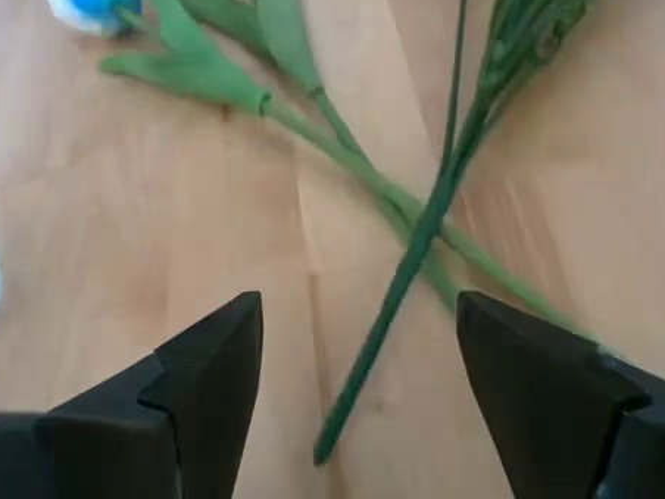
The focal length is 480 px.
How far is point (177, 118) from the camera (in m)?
0.19
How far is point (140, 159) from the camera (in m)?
0.19
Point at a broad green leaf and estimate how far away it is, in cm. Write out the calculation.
Position in the image: (206, 78)
Edges: (180, 94), (190, 54)
Span in the image = √((190 − 180)² + (94 − 54)²) = 41 px
Actual span ≈ 1.6 cm
Depth = focal length × actual span / span in the image = 480 × 1.6 / 41 = 18.7 cm
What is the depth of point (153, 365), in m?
0.07
